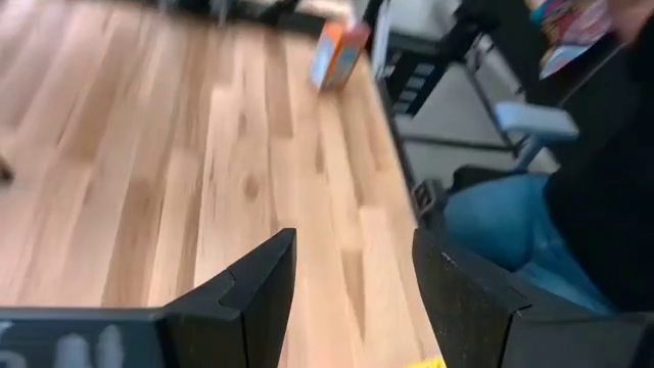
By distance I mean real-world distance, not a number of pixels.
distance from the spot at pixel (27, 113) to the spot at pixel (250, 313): 54.1 cm.
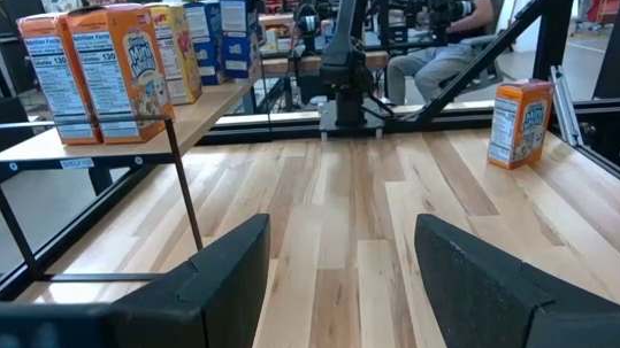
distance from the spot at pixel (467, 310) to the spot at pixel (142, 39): 38.3 cm.
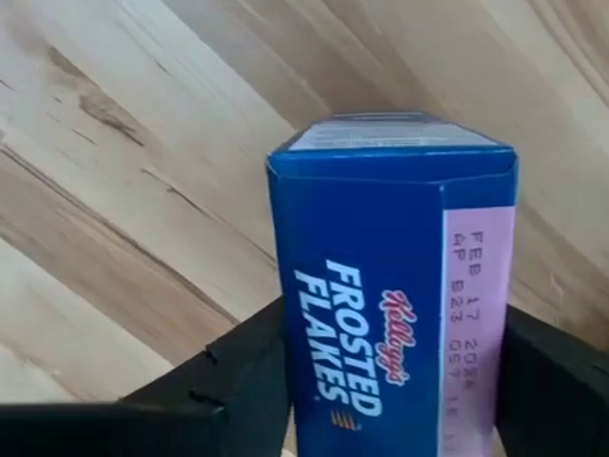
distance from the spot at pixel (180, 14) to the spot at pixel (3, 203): 11.9 cm.
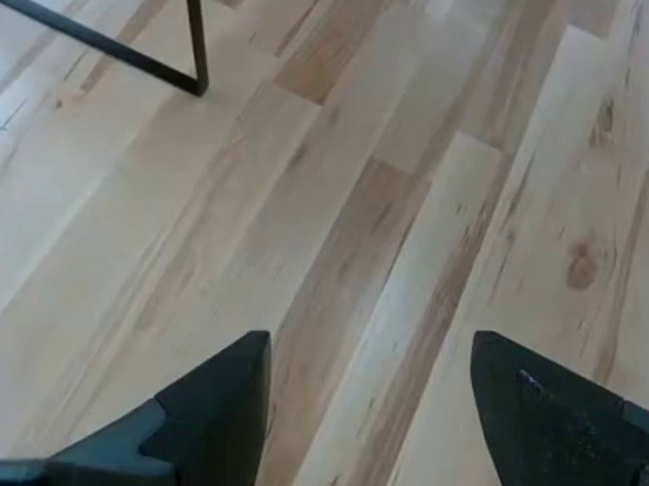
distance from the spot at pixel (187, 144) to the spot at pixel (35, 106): 9.7 cm.
